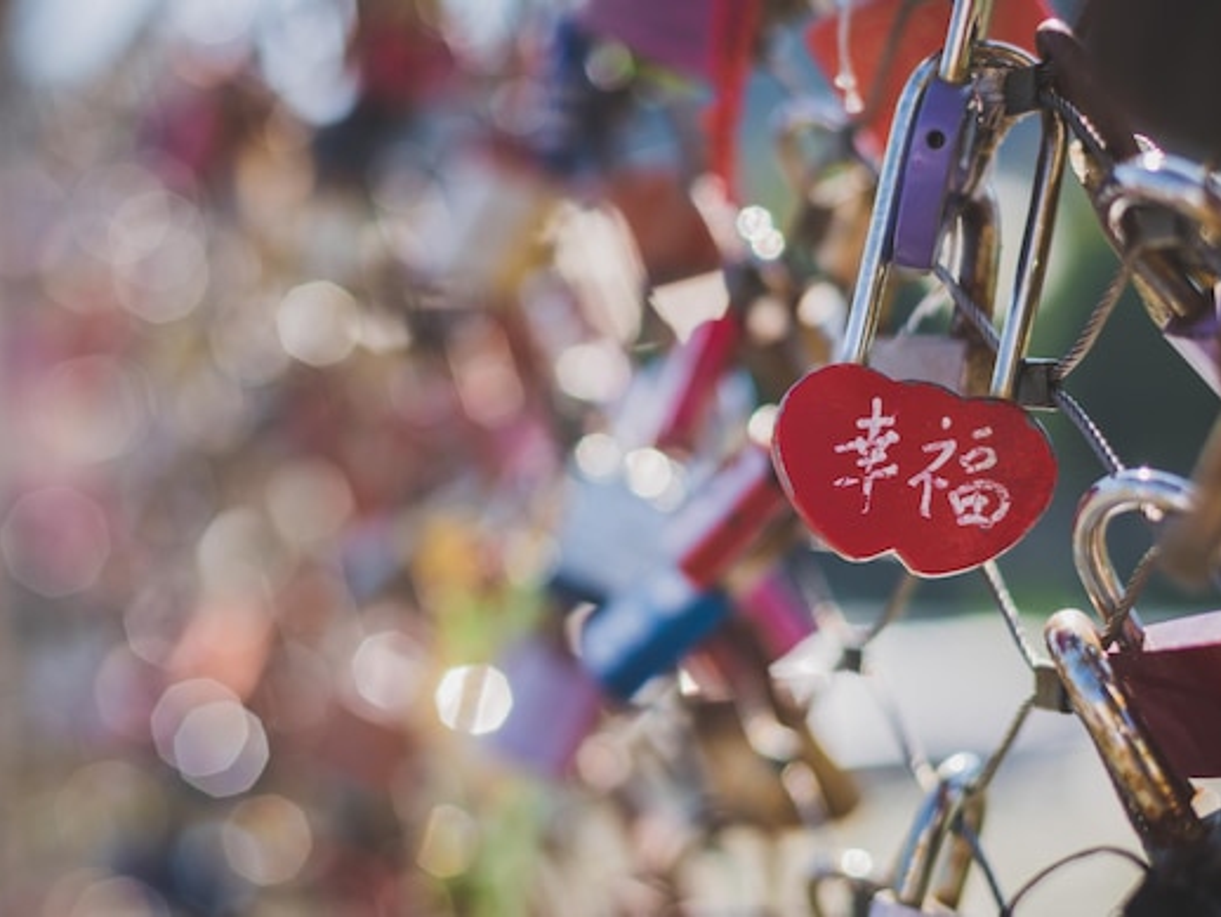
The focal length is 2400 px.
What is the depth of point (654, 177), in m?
0.68
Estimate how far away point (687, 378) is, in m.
0.64
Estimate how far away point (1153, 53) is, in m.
0.38
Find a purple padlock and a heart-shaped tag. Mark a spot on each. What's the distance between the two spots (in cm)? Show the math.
Purple padlock: at (929, 173), depth ≈ 45.3 cm
Heart-shaped tag: at (911, 470), depth ≈ 43.6 cm
Difference across the image ≈ 5.6 cm
Depth difference = 45.3 − 43.6 = 1.7 cm
Total distance = √(difference across the image² + depth difference²) = √(5.6² + 1.7²) = 5.9 cm
